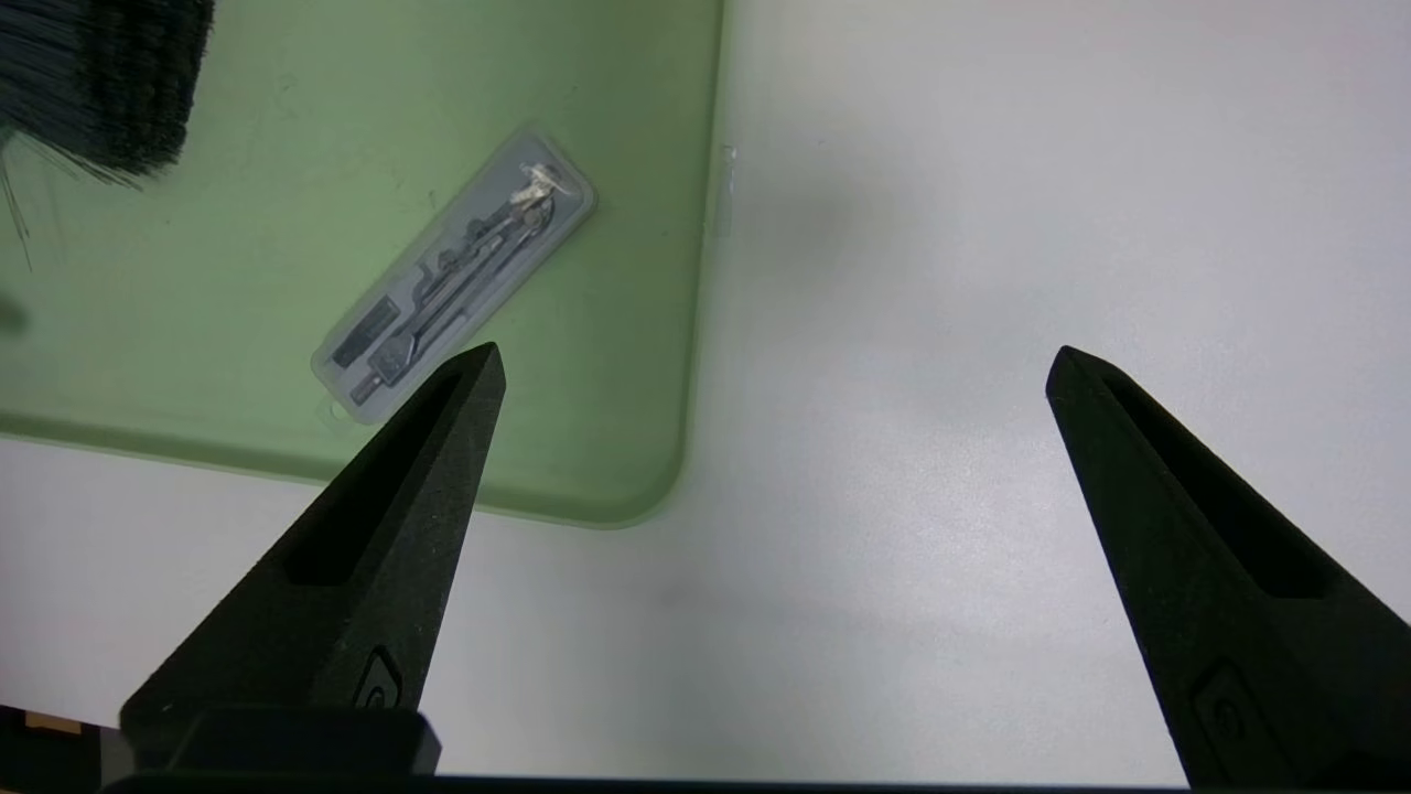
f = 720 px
Query: Could you tell me the width of the case at [451, 277]? (Unit: mm)
Result: 38 millimetres.
Query: Along the viewing direction, how far away is the tray at [618, 330]? (Unit: mm)
Result: 262 millimetres.
Query: Straight-line distance, the case at [451, 277] to the tray at [618, 330]? (Unit: mm)
Result: 62 millimetres.
Query: Figure out the length of the case at [451, 277]. (Unit: mm)
Result: 125 millimetres.
